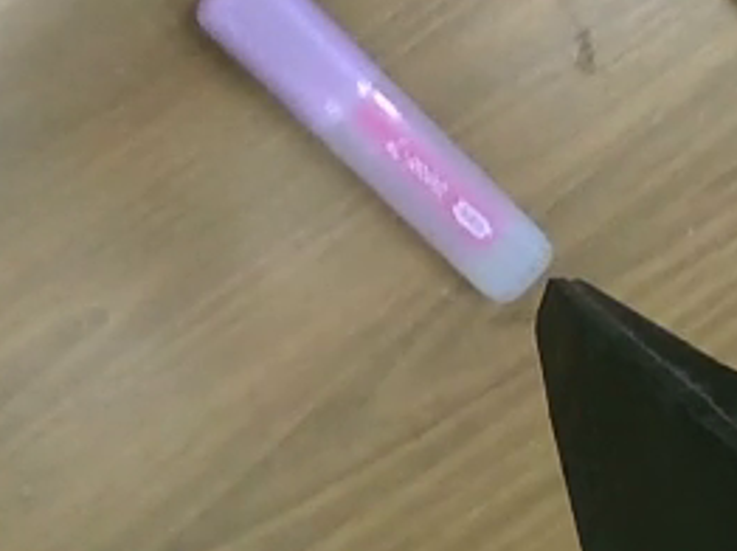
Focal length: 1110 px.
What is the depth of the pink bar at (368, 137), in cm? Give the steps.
Real size ≈ 2.4 cm
Edges: (343, 164), (407, 97)
Size in pixels = √((407 − 343)² + (164 − 97)²) = 93 px
Depth = focal length × real size ÷ size in pixels = 1110 × 2.4 ÷ 93 = 28.6 cm
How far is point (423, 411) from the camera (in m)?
0.32
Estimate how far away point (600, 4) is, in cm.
30.1
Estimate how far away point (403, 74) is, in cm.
29.8
